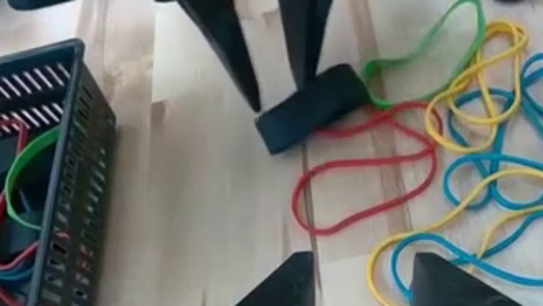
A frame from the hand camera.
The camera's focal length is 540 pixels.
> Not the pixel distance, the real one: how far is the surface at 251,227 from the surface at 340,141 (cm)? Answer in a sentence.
Measured point to point, the surface at 251,227 and the surface at 340,141 are 6.0 cm apart.
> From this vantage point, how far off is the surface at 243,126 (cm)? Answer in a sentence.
Seen from the camera, the surface at 243,126 lies at a depth of 28.4 cm.
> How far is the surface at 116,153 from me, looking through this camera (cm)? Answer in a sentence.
Along the camera's viewing axis, the surface at 116,153 is 30.5 cm out.
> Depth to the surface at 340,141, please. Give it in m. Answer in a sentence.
Measured from the camera, the surface at 340,141 is 0.260 m away.
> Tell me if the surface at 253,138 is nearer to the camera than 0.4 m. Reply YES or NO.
YES
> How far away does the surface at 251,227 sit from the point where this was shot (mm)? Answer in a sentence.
Relative to the camera, the surface at 251,227 sits at a depth of 255 mm.
